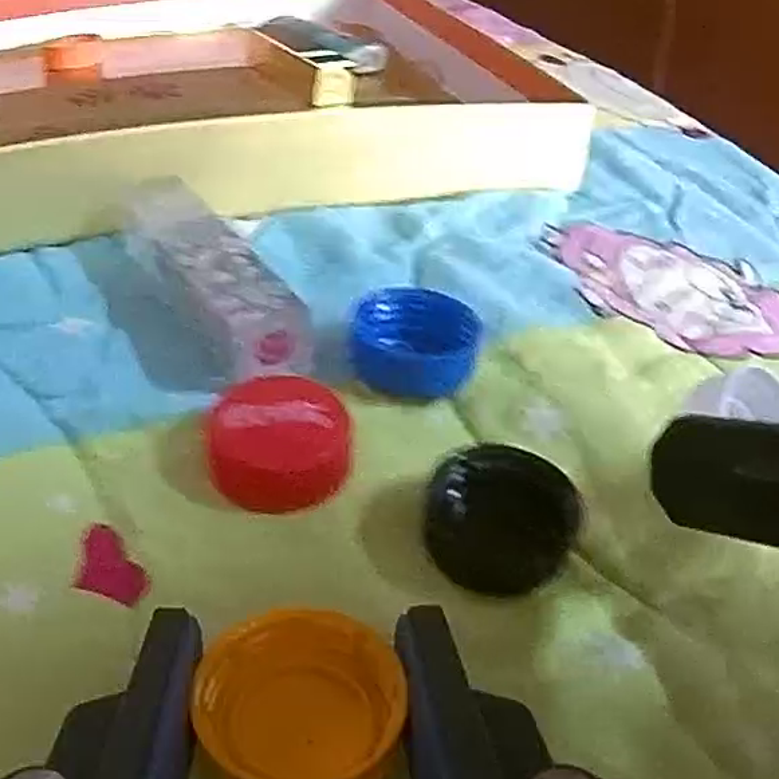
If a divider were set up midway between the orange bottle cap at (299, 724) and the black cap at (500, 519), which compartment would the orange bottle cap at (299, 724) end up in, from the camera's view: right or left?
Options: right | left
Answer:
left
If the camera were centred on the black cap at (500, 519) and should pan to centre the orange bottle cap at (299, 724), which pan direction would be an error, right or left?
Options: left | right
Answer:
right
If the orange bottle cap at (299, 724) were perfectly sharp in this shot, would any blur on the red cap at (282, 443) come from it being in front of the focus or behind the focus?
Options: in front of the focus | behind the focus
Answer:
behind the focus
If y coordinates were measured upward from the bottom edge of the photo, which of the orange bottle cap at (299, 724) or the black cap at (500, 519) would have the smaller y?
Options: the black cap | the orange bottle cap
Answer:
the orange bottle cap
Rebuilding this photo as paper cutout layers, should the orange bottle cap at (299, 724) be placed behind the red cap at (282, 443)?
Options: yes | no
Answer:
no
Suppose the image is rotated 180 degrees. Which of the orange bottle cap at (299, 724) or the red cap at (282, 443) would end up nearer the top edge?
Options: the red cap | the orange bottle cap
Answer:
the orange bottle cap
